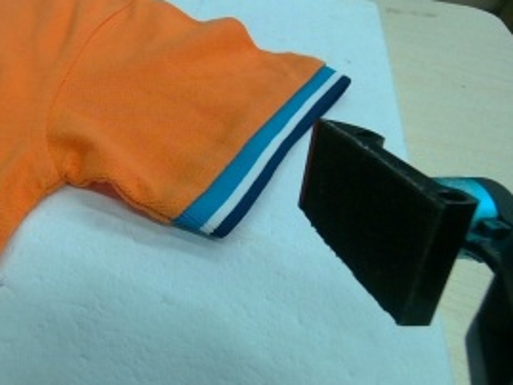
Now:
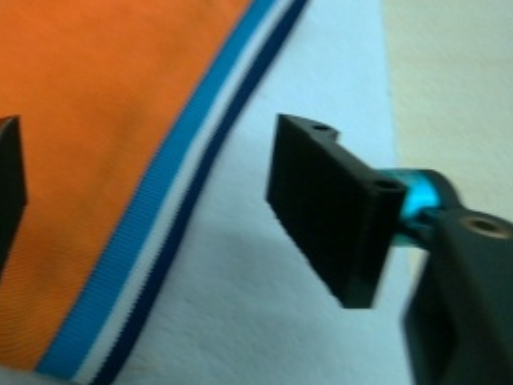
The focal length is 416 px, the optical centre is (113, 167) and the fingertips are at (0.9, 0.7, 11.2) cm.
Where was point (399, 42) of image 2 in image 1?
[412, 130]
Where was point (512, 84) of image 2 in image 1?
[497, 166]
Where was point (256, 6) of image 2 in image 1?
[313, 79]
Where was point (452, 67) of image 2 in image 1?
[452, 150]
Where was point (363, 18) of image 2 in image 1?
[384, 100]
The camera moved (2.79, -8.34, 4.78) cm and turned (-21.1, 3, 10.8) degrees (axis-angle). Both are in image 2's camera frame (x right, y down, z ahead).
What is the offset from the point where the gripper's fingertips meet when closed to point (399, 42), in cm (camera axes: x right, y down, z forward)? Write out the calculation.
Match in image 1: (412, 130)
Lens distortion: small
With the camera's turn undone = (412, 130) rotated by (21.1, -3, -10.8) degrees = (389, -94)
Shift in y = -94 - 42 = -136 px
Pixels from centre = -94 - 167 = -261 px
Depth = (focal length * move down - pixels from centre * move ahead) / shift = (416 * (-8.34) - (-261) * 4.78) / (-136) = (-3469.44 - (-1247.58)) / (-136) = -2221.86 / (-136) = 16.3 cm
Right of the camera = (x - centre x) * depth / focal length = (399 - 113) * 16.3 / 416 = 11.2 cm
Down from the camera = (y - centre y) * depth / focal length = (42 - 167) * 16.3 / 416 = -4.9 cm
Offset = (right, down, depth) - fingertips = (11.2, -4.9, 16.3) - (0.9, 0.7, 11.2) = (10.3, -5.6, 5.1) cm
Between the fingers? no
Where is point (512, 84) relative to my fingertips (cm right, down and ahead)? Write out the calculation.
Match in image 1: (497, 166)
Lens distortion: small
With the camera's turn undone = (497, 166) rotated by (21.1, -3, -10.8) degrees = (474, -67)
Shift in y = -67 - 84 = -151 px
Pixels from centre = -67 - 167 = -234 px
Depth = (focal length * move down - pixels from centre * move ahead) / shift = (416 * (-8.34) - (-234) * 4.78) / (-151) = (-3469.44 - (-1118.52)) / (-151) = -2350.92 / (-151) = 15.6 cm
Right of the camera = (x - centre x) * depth / focal length = (512 - 113) * 15.6 / 416 = 15.0 cm
Down from the camera = (y - centre y) * depth / focal length = (84 - 167) * 15.6 / 416 = -3.1 cm
Offset = (right, down, depth) - fingertips = (15.0, -3.1, 15.6) - (0.9, 0.7, 11.2) = (14.1, -3.8, 4.4) cm
Between the fingers? no
